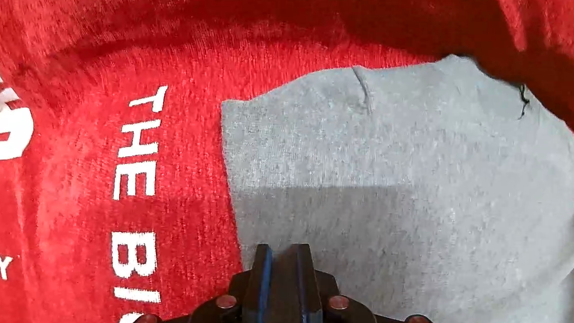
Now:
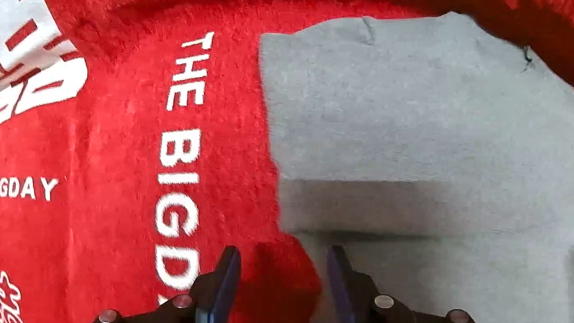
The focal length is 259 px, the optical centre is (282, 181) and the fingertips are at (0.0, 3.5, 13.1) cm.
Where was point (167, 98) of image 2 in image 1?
[113, 180]
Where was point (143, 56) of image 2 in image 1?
[88, 113]
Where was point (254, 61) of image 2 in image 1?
[216, 135]
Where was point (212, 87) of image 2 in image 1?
[165, 171]
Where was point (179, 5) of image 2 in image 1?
[126, 48]
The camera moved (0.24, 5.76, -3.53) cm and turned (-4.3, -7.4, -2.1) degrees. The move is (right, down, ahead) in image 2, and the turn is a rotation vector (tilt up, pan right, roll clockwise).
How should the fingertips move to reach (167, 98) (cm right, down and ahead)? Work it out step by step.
In image 1: (113, 180)
Lens distortion: too large to triangulate
Depth by eye ≈ 20.9 cm
Right of the camera ≈ -10.5 cm
Down from the camera ≈ -7.5 cm
From the fingertips = (right, down, depth) - fingertips = (-10.5, -7.5, 20.9) - (0.0, 3.5, 13.1) = (-10.5, -11.0, 7.8) cm
Between the fingers? no
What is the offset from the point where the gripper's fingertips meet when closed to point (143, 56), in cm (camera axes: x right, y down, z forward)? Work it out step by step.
In image 1: (88, 113)
Lens distortion: too large to triangulate
Depth by eye ≈ 23.4 cm
Right of the camera ≈ -15.7 cm
Down from the camera ≈ -13.9 cm
From the fingertips = (right, down, depth) - fingertips = (-15.7, -13.9, 23.4) - (0.0, 3.5, 13.1) = (-15.7, -17.4, 10.3) cm
Between the fingers? no
